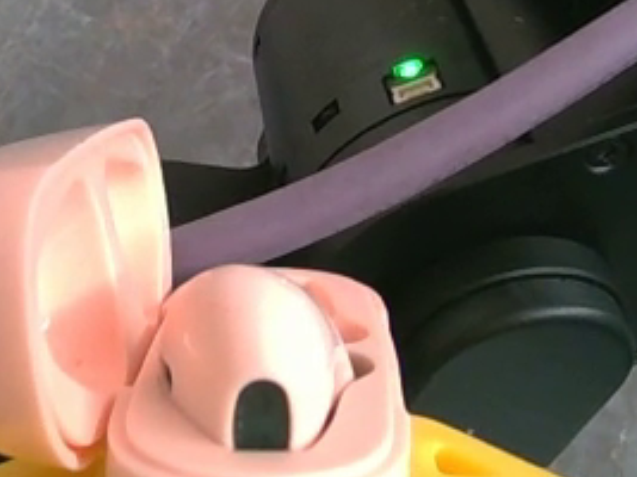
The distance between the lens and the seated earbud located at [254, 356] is 58 mm.
